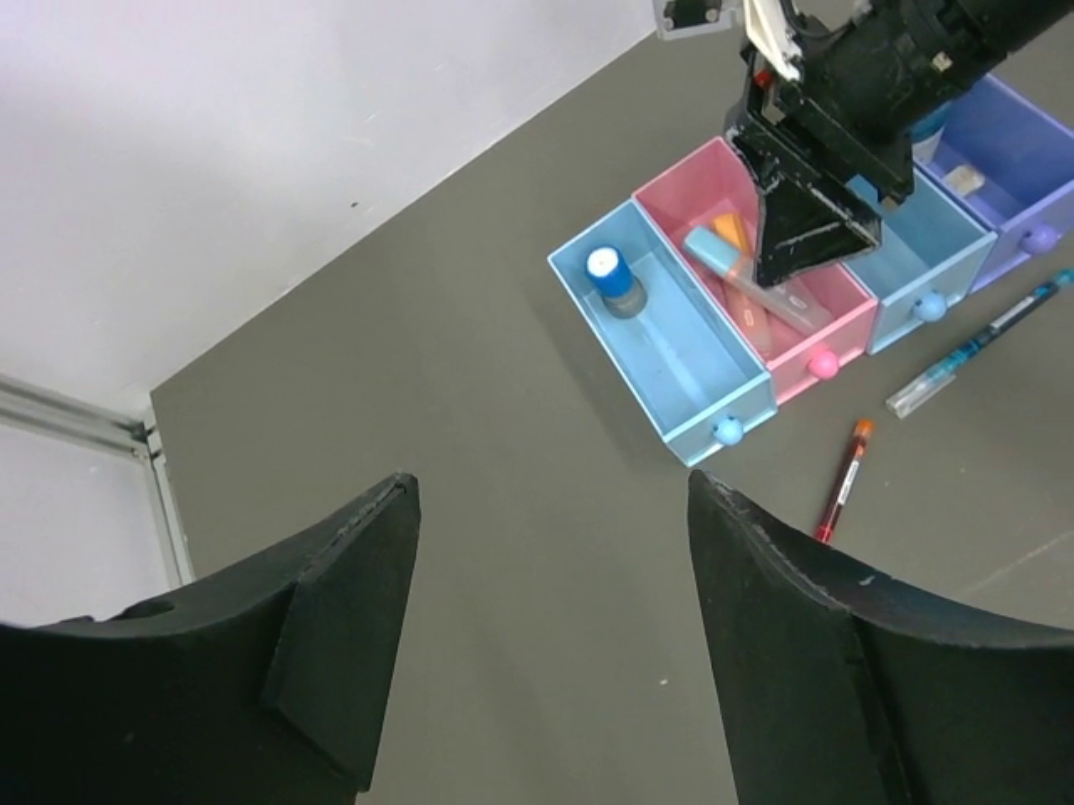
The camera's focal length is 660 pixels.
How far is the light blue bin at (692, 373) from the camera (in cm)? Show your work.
True span ≈ 18.2 cm
Edges: (591, 228), (738, 438)
Apparent span = √((738 − 591)² + (438 − 228)²) = 256 px
Distance from the camera = focal length × true span / apparent span = 660 × 18.2 / 256 = 46.9 cm
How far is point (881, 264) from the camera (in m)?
0.459
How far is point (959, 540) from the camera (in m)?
0.394
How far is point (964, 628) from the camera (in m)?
0.064
